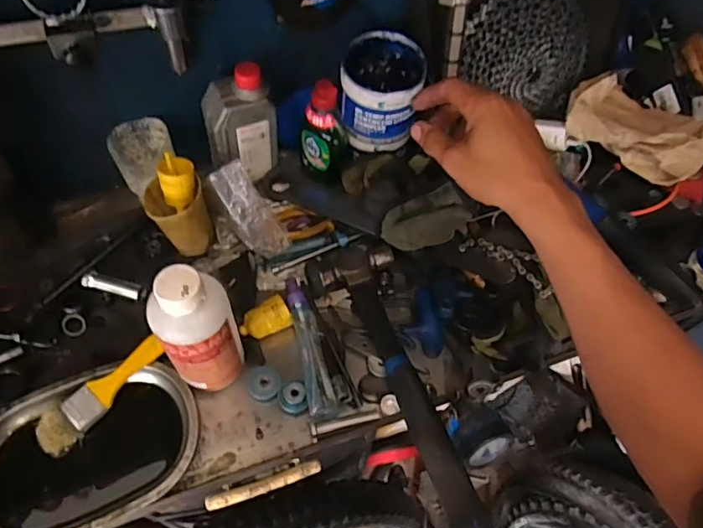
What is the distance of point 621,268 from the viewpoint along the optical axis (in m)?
0.392

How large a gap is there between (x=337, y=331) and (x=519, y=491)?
74.1cm

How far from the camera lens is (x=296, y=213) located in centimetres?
71.6

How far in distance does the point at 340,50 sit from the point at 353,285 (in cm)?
28.3

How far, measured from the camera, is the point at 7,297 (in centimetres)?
64.4

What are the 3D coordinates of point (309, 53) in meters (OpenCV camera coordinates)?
(-0.051, -0.257, 0.644)

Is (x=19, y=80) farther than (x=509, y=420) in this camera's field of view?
No

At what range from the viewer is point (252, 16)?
1.922 ft

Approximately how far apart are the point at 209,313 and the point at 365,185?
29.9 centimetres

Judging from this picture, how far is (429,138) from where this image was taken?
0.456 m

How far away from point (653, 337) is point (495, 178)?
0.159m

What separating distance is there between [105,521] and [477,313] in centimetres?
44.3

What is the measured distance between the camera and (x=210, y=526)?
68.0cm

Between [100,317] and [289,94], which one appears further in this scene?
[289,94]

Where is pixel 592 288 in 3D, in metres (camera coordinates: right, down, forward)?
(0.176, 0.018, 0.384)

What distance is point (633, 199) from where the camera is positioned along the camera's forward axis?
2.326 feet

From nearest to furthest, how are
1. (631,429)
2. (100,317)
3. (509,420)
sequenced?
(631,429) → (100,317) → (509,420)

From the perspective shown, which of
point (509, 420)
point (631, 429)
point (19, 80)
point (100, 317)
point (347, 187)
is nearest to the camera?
point (631, 429)

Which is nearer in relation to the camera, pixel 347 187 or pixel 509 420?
pixel 347 187

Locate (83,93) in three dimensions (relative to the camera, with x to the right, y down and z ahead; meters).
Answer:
(-0.309, -0.197, 0.612)

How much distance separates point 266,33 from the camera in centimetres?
61.2

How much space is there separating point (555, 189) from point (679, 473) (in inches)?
8.31

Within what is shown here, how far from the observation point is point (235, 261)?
692 mm
